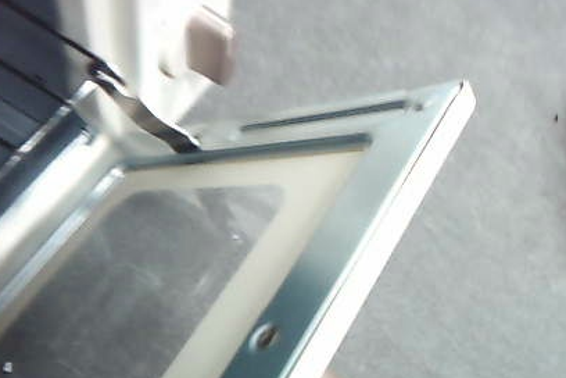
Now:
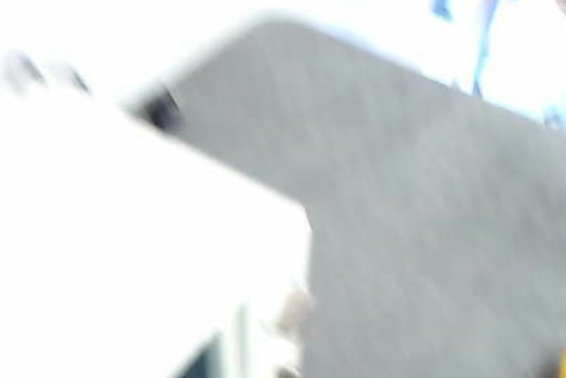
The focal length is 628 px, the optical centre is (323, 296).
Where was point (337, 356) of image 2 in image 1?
[284, 63]
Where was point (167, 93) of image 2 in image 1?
out of view
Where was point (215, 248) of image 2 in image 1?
out of view
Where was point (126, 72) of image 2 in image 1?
out of view
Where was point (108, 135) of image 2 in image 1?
out of view
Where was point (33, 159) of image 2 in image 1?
out of view
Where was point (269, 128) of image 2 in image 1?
out of view
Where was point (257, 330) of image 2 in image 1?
out of view
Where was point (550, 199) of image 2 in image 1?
out of view
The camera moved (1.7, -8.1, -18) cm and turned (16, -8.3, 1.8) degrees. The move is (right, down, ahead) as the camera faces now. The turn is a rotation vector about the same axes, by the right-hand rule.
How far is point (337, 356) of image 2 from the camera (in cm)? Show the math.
In image 1: (284, 63)
Lens distortion: small
With the camera's turn undone = (284, 63) rotated by (-16, 8.3, -1.8) degrees = (371, 248)
Parallax in y = 248 - 356 = -108 px
Pixels from centre = 248 - 296 = -48 px
Depth = (focal length * move down - pixels from centre * move ahead) / parallax = (628 * (-8.1) - (-48) * (-18)) / (-108) = (-5086.8 - 864) / (-108) = -5950.8 / (-108) = 55.1 cm
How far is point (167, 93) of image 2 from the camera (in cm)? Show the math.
In image 1: out of view, so can't triangulate
Depth ~ 74.1 cm
